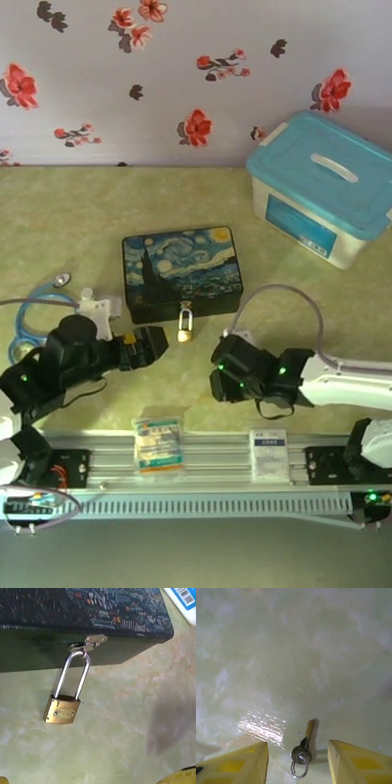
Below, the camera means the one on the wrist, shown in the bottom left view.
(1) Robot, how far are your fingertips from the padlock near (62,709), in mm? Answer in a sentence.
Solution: From the end effector fingertips to the padlock near (62,709) it is 142mm.
